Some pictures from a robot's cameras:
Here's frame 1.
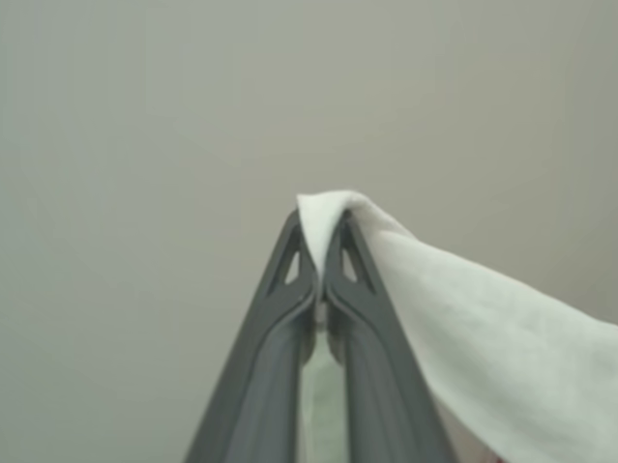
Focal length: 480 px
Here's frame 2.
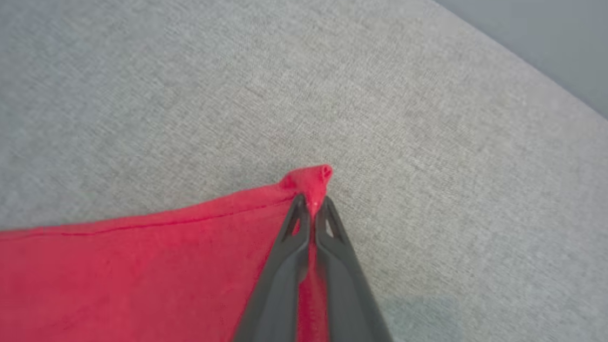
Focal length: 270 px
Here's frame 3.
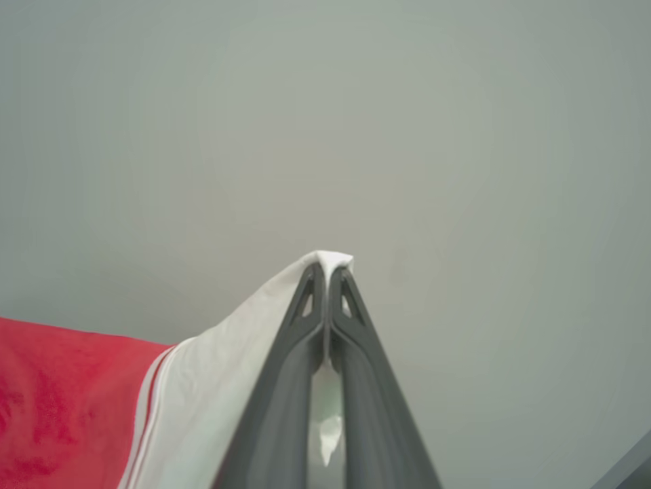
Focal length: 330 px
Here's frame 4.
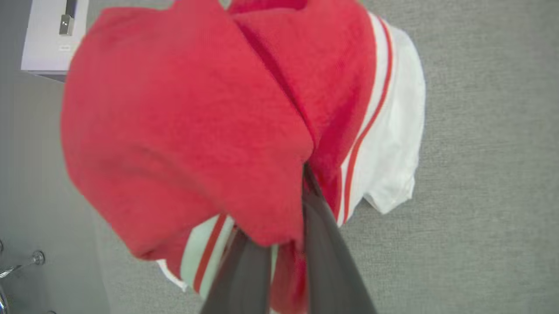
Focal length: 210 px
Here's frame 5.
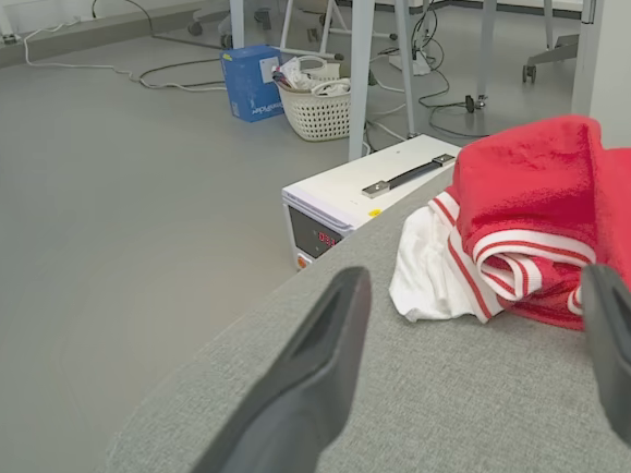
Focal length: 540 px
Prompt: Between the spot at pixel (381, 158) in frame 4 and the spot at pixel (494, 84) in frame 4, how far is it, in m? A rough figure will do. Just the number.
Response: 0.10

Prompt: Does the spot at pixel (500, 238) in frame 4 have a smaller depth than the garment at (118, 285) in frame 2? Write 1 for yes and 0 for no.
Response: 0

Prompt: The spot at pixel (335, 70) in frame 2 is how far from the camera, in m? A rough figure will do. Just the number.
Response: 0.14

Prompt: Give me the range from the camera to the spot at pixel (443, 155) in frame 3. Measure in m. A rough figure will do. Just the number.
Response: 0.36

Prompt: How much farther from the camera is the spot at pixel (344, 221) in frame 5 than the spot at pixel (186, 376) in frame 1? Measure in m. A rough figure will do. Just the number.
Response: 0.34

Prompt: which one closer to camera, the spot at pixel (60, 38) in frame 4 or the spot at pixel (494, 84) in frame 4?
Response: spot at pixel (494, 84) in frame 4

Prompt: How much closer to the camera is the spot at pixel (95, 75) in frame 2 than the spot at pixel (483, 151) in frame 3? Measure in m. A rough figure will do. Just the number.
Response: 0.23

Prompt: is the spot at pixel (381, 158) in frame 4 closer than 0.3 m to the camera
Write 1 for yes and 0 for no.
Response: 1

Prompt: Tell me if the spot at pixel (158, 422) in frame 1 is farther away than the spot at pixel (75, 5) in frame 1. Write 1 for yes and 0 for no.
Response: 1

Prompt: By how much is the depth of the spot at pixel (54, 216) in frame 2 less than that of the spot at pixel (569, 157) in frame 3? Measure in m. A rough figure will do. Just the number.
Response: 0.22

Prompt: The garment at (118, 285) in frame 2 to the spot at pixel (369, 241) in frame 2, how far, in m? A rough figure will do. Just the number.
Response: 0.11

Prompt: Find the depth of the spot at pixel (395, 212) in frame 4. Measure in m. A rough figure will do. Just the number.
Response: 0.15

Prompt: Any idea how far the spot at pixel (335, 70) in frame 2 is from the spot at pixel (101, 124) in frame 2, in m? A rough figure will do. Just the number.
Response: 0.11

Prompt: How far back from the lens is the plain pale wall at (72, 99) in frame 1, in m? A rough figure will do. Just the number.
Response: 0.36

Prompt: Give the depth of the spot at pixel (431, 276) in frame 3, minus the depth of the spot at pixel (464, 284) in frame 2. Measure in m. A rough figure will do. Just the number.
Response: 0.28

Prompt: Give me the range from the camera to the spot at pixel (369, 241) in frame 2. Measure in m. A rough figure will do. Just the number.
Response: 0.13

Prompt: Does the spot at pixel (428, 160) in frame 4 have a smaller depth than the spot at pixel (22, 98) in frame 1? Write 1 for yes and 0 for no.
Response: 1

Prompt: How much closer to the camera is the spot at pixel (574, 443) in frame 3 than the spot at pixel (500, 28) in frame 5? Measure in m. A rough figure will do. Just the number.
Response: 2.13

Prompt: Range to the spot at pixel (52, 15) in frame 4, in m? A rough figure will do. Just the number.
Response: 0.43

